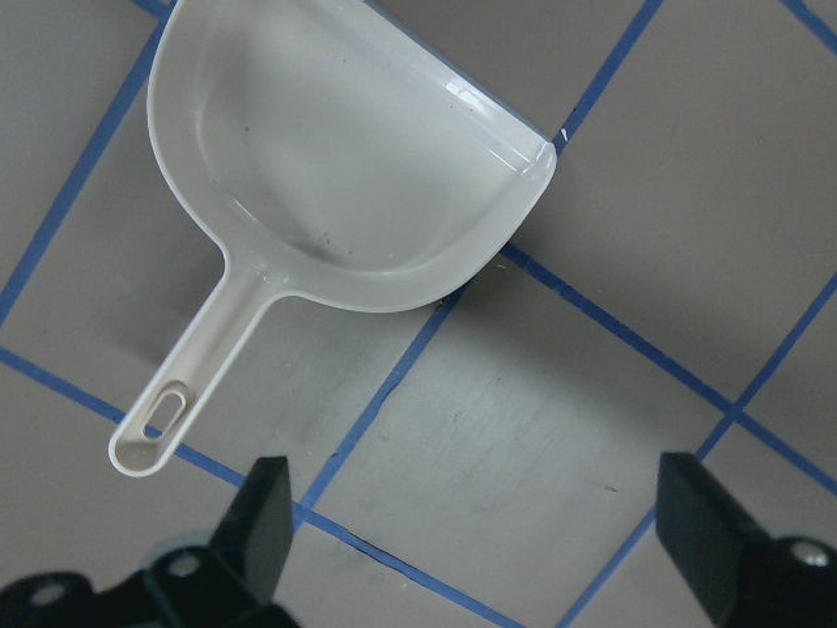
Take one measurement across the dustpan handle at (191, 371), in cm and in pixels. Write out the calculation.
Physical size ≈ 12.5 cm
Endpoints: (123, 473), (258, 272)
Size in the image = √((258 - 123)² + (473 - 272)²) = 242 px
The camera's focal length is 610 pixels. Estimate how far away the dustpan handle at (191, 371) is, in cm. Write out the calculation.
Distance from the camera = focal length · physical size / size in the image = 610 · 12.5 / 242 = 31.5 cm
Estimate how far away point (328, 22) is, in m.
0.365
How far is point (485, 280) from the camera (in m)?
0.420
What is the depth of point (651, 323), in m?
0.442
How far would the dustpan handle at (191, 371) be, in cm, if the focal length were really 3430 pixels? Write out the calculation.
Distance from the camera = focal length · physical size / size in the image = 3430 · 12.5 / 242 = 177.2 cm
